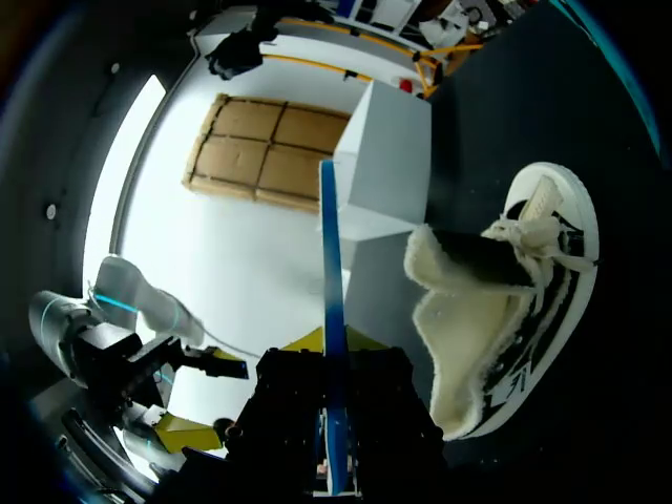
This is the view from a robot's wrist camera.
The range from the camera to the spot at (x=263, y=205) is 1.47 m.
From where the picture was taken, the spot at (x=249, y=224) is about 1.45 m away.
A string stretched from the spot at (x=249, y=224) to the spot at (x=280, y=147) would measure 0.57 m.
